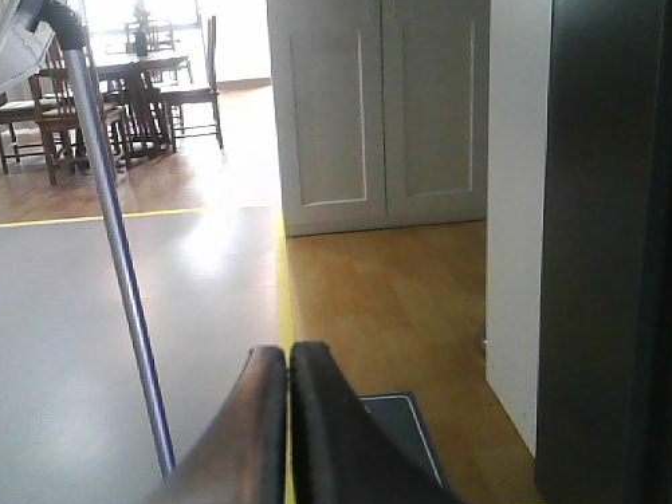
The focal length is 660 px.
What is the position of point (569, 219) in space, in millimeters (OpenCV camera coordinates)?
(382, -55, 1125)

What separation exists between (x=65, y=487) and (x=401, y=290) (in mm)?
1305

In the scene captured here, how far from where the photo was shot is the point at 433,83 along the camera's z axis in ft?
9.367

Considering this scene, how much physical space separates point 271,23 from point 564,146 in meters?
1.879

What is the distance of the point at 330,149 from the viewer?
2.948m

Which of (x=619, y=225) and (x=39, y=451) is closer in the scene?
(x=619, y=225)

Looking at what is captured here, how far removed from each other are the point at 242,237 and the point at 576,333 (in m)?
2.126

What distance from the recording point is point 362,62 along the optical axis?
110.55 inches

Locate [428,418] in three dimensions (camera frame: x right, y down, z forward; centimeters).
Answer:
(22.9, 41.7, 170.3)

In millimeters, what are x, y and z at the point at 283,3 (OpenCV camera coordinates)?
(-216, -1032, 2691)

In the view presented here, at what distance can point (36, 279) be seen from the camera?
278.0 centimetres

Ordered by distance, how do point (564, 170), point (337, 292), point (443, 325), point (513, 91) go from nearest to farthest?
point (564, 170)
point (513, 91)
point (443, 325)
point (337, 292)

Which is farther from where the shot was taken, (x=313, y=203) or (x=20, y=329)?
(x=313, y=203)

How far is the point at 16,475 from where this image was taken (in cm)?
158.7

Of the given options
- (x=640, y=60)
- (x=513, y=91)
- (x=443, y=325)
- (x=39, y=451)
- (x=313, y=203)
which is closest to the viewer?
(x=640, y=60)

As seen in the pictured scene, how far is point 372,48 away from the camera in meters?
2.788

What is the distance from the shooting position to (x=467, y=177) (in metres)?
3.018

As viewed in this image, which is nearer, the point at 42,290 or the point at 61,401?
the point at 61,401

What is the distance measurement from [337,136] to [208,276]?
84.8 centimetres

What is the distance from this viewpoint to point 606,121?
96.4 centimetres

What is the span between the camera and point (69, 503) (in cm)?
149.2

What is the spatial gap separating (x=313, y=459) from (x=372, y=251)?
2723 mm

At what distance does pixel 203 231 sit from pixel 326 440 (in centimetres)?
323.5
